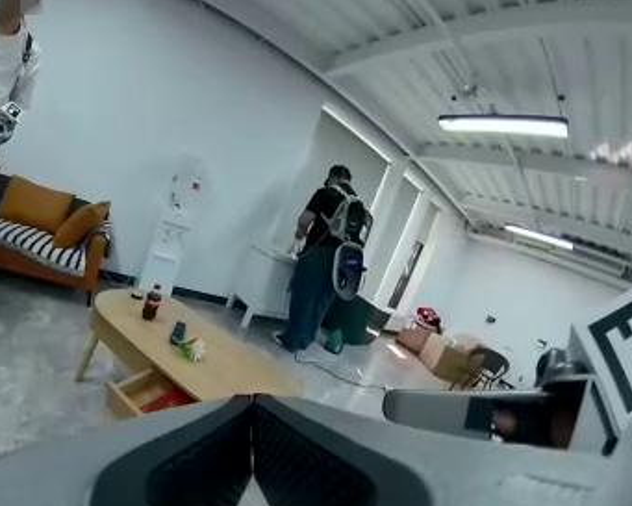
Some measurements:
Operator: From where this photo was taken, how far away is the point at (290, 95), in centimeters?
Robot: about 278.6 cm
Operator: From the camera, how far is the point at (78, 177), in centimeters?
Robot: about 174.2 cm
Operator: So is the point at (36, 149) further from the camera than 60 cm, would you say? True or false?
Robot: true
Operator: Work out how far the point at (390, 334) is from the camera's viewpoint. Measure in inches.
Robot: about 210.5 in
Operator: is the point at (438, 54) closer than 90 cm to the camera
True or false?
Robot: false
